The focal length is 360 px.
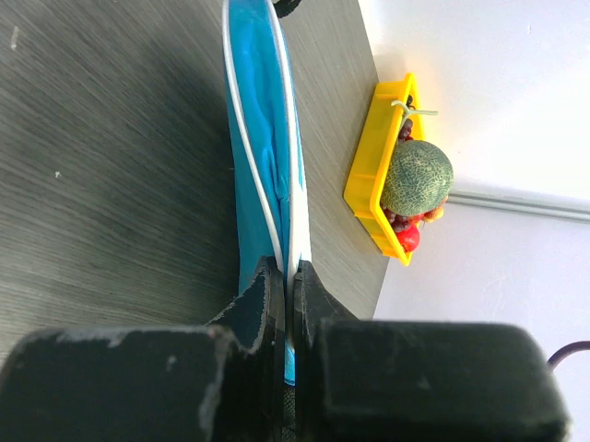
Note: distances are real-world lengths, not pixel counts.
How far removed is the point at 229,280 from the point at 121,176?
15.4 centimetres

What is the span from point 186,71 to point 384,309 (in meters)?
0.792

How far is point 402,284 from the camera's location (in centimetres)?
92.5

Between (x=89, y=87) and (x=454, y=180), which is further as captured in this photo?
(x=454, y=180)

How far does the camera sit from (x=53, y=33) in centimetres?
18.4

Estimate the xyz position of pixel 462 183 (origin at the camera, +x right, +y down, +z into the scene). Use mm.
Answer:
(420, -99, 909)

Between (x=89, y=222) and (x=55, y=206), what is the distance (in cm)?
2.2

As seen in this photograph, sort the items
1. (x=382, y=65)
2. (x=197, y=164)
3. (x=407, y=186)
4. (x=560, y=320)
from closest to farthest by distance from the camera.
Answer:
(x=197, y=164) → (x=407, y=186) → (x=382, y=65) → (x=560, y=320)

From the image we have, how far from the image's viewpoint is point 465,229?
3.043ft

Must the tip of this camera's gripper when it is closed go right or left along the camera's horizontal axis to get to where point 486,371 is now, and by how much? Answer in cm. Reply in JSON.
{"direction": "right", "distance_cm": 2.0}

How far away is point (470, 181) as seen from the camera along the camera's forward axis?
2.928 ft

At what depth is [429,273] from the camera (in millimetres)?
914

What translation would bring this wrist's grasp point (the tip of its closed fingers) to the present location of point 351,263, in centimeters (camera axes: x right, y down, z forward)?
(10.6, 5.7, 52.0)

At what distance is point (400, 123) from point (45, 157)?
497 millimetres

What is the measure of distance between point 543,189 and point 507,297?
263 mm

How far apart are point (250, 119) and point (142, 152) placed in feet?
0.428

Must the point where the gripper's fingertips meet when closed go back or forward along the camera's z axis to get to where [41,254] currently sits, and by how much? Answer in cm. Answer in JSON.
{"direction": "forward", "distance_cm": 4.8}

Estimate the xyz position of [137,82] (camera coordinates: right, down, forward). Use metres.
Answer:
(-0.101, -0.090, 0.230)

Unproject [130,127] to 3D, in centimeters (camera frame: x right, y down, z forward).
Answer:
(-10.6, -6.1, 23.1)

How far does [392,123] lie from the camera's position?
0.560 metres

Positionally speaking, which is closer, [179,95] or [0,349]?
[0,349]

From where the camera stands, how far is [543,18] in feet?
1.547

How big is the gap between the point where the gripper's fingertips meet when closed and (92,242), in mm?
143

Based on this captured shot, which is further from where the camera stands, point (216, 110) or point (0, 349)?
point (216, 110)

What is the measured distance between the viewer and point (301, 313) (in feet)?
0.292

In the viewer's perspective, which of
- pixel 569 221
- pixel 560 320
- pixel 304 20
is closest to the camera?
pixel 304 20

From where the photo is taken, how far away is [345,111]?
52.5 cm
